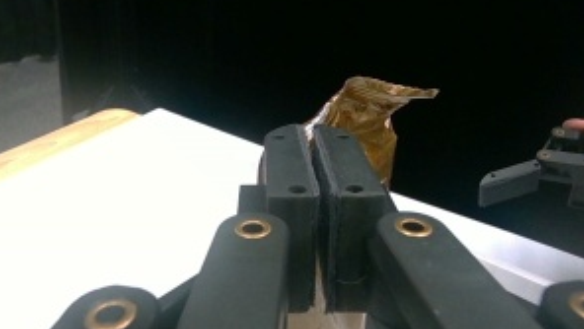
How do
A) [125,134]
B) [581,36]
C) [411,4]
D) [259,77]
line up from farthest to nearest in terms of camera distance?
[259,77]
[411,4]
[581,36]
[125,134]

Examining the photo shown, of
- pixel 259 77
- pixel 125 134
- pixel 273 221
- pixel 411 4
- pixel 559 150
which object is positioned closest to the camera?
pixel 273 221

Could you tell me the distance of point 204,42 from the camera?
122.9cm

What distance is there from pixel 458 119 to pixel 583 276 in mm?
646

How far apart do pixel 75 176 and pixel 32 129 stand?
61.14 inches

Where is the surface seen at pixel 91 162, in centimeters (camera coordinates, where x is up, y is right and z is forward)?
(0.2, -19.0, 39.8)

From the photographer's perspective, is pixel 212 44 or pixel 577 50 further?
pixel 212 44

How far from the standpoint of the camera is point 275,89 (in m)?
1.157

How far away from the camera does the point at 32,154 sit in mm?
422

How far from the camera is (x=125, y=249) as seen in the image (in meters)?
0.310

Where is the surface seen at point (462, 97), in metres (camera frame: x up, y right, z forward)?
(0.142, 0.362, 0.926)

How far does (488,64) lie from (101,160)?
0.777 meters

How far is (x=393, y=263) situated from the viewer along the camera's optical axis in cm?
6.9

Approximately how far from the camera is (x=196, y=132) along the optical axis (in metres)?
0.479

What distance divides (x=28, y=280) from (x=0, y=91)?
80.80 inches

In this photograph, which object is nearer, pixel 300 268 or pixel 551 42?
pixel 300 268

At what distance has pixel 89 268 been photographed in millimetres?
287

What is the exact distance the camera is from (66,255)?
294 millimetres

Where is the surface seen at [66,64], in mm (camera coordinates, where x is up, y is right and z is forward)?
(310, -696, 1299)

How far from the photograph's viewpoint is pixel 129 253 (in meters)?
0.308

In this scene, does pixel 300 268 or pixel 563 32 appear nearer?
pixel 300 268

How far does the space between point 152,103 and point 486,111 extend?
1.018 meters

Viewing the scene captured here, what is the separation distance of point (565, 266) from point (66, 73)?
4.556 ft
